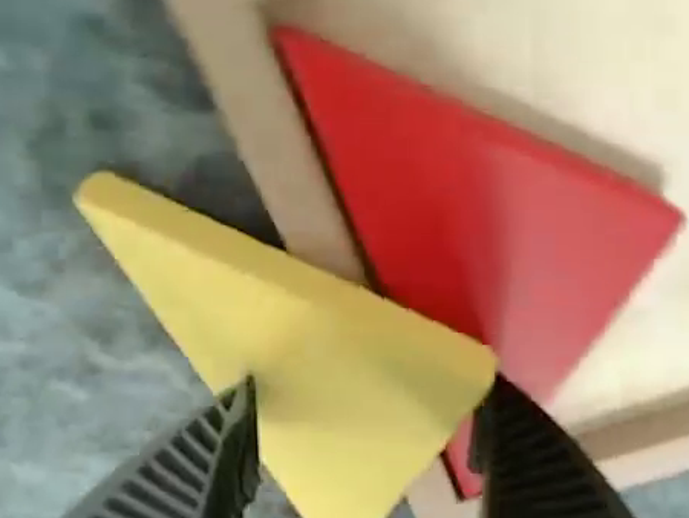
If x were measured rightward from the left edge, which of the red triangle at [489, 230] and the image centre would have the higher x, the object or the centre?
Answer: The object
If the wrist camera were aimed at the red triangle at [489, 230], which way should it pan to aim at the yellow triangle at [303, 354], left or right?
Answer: Left
